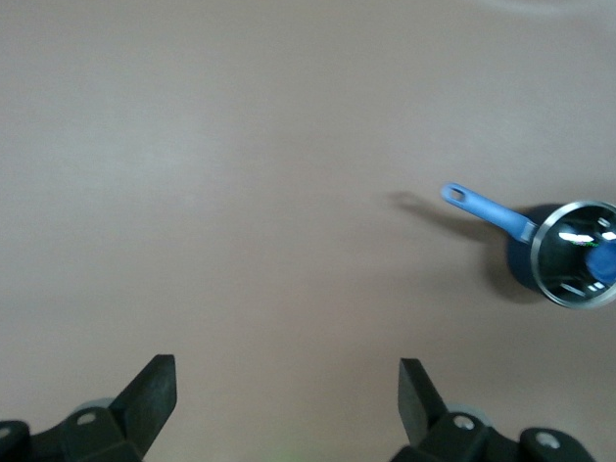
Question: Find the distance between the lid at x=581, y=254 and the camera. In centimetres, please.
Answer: 57.5 centimetres

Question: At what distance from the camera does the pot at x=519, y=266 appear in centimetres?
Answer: 62.4 centimetres

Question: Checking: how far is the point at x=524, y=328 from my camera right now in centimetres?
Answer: 68.1 centimetres

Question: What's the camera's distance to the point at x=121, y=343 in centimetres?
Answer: 65.0 centimetres

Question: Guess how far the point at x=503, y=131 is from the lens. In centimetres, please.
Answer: 64.1 centimetres

